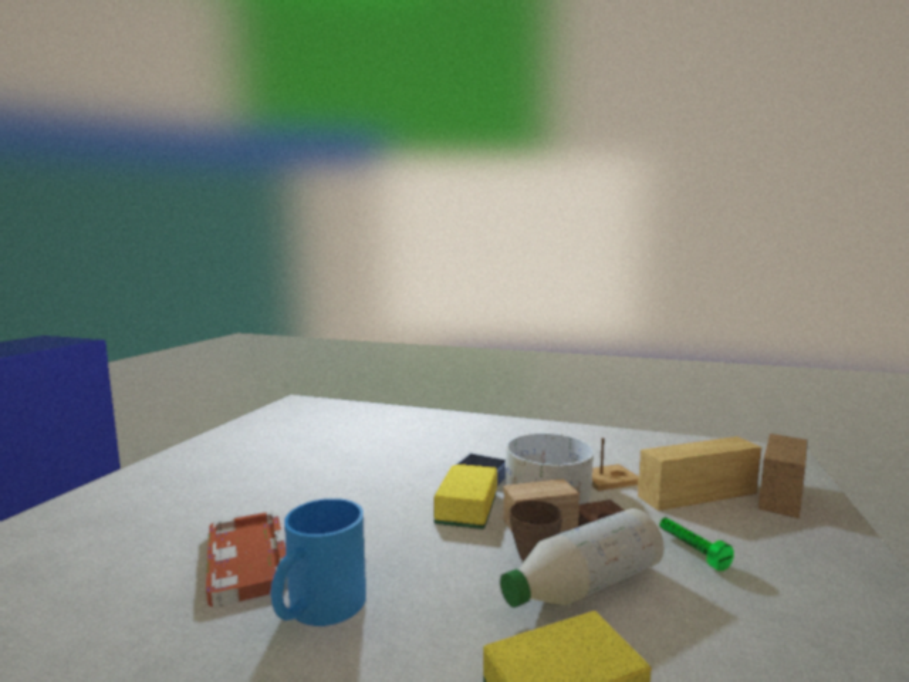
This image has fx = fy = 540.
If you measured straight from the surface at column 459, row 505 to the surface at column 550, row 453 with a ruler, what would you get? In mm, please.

205

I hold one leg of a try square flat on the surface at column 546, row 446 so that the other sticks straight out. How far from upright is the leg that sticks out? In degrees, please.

89

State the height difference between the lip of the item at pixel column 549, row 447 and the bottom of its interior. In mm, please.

57

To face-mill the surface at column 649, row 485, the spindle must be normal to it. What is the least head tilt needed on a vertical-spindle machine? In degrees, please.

90

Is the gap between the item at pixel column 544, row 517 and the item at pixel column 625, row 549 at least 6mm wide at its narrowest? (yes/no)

yes

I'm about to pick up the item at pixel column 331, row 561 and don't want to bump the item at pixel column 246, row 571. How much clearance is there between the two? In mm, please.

12

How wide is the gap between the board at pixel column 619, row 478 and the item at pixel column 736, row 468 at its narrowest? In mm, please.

31

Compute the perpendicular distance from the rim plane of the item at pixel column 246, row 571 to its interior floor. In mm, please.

8

